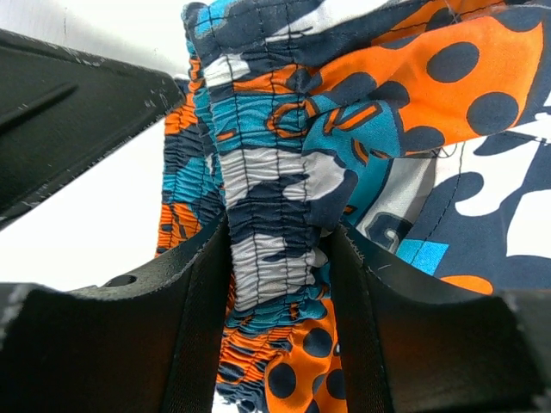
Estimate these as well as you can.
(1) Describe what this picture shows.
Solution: Black gripper fingers are at a piece of colourful fabric with a gathered elastic band, patterned in orange, teal, white and dark navy, on a white surface.
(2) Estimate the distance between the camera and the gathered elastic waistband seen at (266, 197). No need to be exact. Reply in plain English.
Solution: The gathered elastic waistband seen at (266, 197) sits about 127 mm away.
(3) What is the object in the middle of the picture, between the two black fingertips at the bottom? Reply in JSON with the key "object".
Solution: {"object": "patterned fabric with a gathered elastic band"}
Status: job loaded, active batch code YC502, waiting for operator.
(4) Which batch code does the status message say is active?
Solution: The active batch code is YC502.
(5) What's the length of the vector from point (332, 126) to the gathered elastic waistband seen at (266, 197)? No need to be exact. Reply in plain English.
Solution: 36 mm
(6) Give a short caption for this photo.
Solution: Gripper holding colourful elasticated fabric
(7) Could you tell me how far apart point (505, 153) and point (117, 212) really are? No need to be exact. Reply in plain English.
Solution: approx 187 mm
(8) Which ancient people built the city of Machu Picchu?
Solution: The Inca
